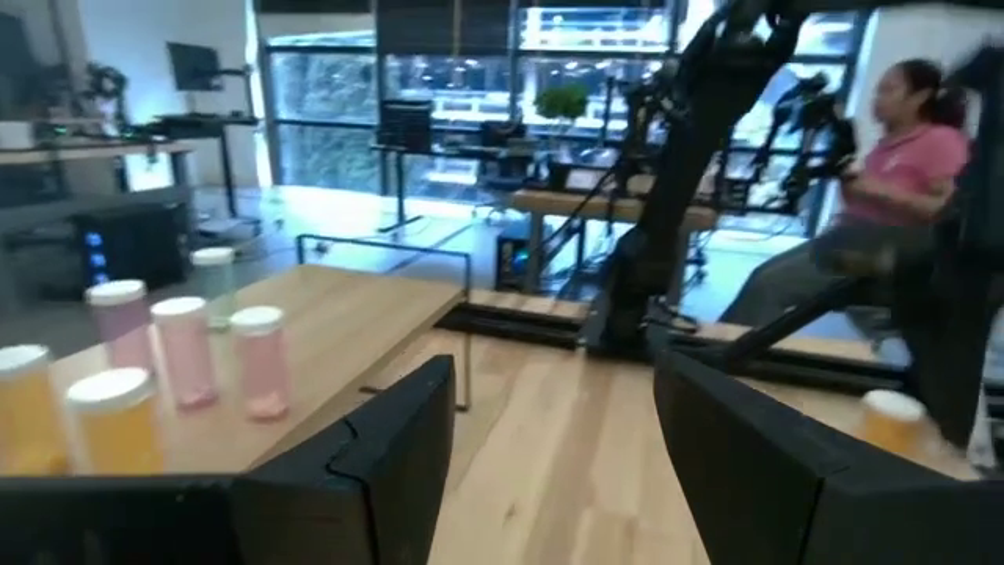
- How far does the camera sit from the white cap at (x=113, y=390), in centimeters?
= 20.3
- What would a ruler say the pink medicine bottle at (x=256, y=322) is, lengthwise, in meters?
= 0.064
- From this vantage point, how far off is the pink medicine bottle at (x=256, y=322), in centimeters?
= 26.9
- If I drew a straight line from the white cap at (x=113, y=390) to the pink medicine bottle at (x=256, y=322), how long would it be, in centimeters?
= 7.4
